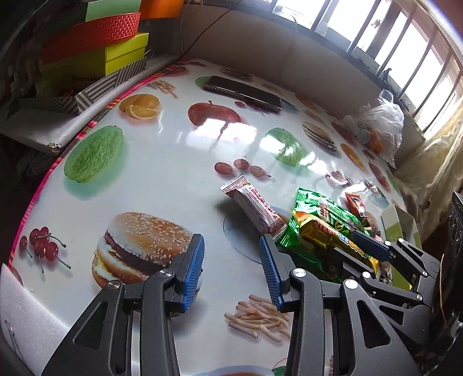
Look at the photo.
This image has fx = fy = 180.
Is the wafer bar near (255, 205) too wide for the fingers, given they open to 0.05 meters?

nope

Express, in the camera's frame, the shift needed to bring the gold bar near (320, 233) to the location of the wafer bar near (255, 205): left/right, up/down, forward/back. [meters]

left: 0.061, up: 0.027, forward: 0.015

